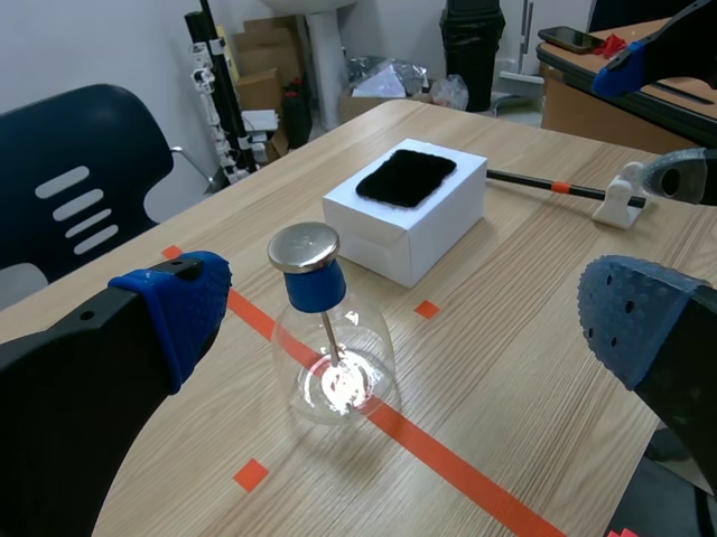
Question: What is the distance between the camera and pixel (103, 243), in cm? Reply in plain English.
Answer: The z-distance from the camera to pixel (103, 243) is 101.8cm.

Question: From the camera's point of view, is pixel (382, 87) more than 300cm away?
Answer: no

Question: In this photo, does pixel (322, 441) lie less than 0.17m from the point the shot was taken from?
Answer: no

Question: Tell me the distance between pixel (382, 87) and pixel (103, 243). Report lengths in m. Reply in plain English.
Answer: As the crow flies, pixel (382, 87) to pixel (103, 243) is 1.659m.

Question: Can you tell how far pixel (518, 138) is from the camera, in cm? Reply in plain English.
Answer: In camera coordinates, pixel (518, 138) has a depth of 67.9cm.

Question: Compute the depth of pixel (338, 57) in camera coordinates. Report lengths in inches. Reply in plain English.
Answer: Along the camera's viewing axis, pixel (338, 57) is 90.9in out.

